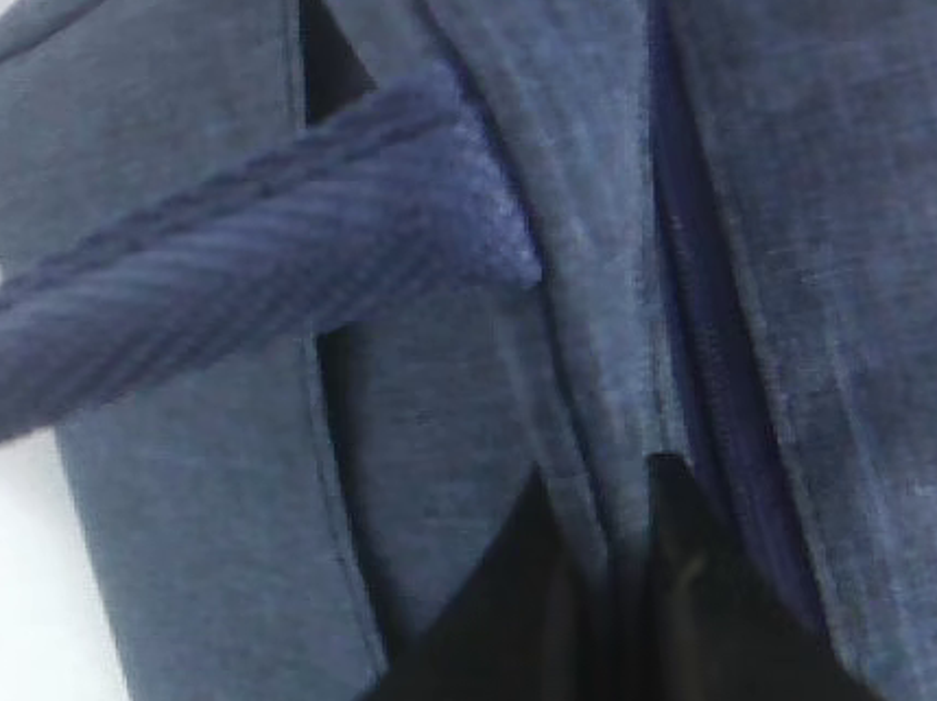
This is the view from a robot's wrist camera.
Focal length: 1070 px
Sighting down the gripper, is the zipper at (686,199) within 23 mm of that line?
no
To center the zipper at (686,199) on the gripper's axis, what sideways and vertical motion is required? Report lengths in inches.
0.3 in right, then 1.6 in up
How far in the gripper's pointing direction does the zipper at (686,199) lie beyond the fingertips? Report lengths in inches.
0.4 in
